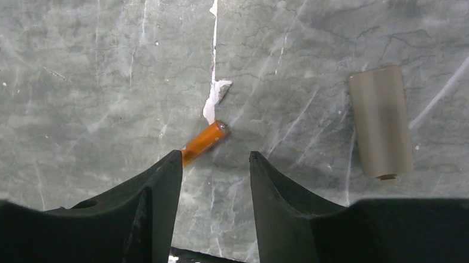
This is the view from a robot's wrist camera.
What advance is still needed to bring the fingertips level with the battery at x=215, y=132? 0.4 in.
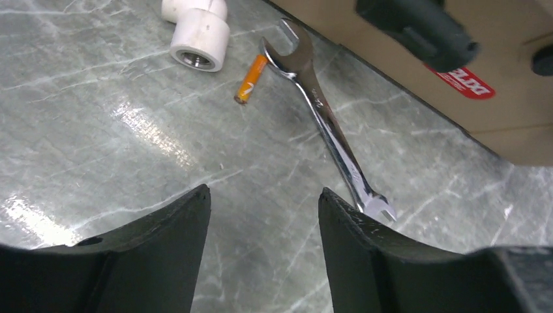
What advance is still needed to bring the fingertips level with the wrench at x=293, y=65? 5.4 in.
